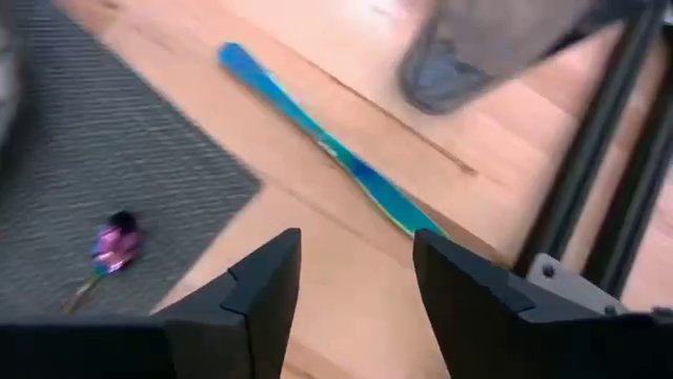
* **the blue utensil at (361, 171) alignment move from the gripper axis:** right 0.01m, down 0.02m
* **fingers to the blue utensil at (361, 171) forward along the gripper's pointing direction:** 0.15m
